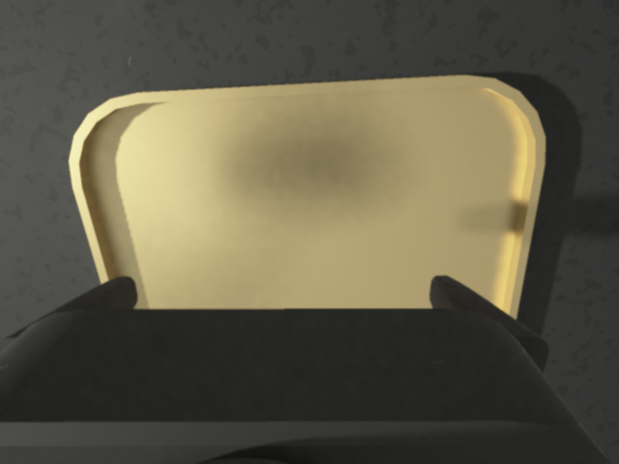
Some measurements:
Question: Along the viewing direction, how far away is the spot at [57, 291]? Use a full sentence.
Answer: The camera is separated from the spot at [57, 291] by 230 mm.

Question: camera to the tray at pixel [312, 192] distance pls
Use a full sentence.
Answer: As far as I can tell, the tray at pixel [312, 192] is 203 mm from the camera.

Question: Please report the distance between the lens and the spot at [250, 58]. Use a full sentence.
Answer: As far as I can tell, the spot at [250, 58] is 181 mm from the camera.

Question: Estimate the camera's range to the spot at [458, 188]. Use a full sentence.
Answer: In this image, the depth of the spot at [458, 188] is roughly 201 mm.

